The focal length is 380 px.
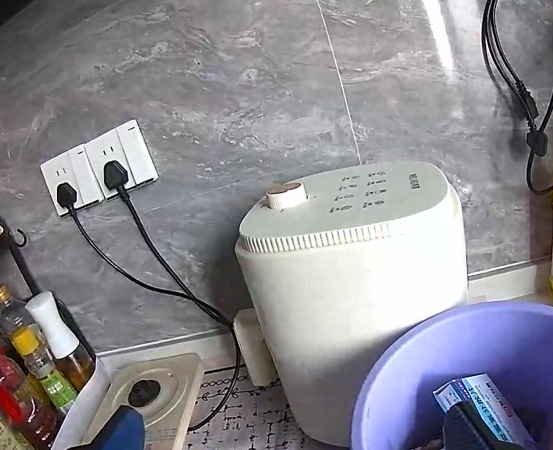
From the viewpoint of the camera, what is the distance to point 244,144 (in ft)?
1.573

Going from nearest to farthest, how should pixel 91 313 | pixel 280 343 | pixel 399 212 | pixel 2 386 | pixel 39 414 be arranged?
pixel 399 212
pixel 280 343
pixel 2 386
pixel 39 414
pixel 91 313

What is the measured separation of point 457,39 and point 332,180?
0.262 meters

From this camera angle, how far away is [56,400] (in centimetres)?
48.7

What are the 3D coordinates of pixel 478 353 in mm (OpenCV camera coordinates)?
(163, 97, 261)

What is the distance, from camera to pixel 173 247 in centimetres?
53.2

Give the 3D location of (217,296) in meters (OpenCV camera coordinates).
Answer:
(-0.089, 0.105, 0.556)

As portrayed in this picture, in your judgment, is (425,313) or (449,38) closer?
(425,313)

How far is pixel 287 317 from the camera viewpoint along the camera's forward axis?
30.6 cm

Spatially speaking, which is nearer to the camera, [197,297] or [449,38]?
[449,38]

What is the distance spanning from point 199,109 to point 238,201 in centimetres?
13.4

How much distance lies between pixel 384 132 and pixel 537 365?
328mm

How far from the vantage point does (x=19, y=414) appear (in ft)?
1.346

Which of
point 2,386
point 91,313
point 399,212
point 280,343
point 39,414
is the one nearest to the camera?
point 399,212

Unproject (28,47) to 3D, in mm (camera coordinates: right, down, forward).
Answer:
(-363, -284, 433)

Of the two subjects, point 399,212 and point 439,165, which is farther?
point 439,165

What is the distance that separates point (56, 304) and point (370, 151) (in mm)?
541

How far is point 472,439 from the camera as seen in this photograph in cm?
7.8

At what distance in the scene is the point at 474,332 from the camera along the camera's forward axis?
0.845 feet

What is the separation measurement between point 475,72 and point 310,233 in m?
0.348

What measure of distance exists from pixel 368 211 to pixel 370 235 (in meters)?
0.032

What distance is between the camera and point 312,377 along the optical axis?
1.054ft

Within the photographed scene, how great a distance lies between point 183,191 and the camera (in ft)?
1.654
